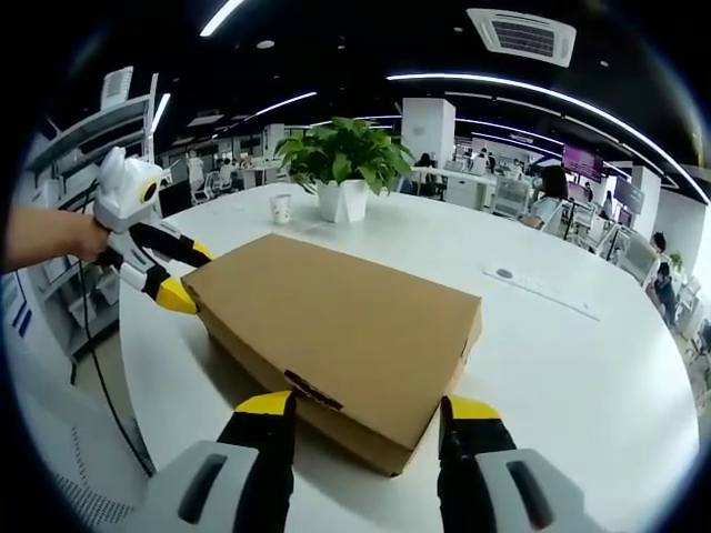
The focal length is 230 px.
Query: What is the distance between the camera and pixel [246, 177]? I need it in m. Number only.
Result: 4.252
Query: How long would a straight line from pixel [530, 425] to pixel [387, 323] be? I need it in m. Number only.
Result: 0.196
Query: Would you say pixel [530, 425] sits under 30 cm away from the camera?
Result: Yes.
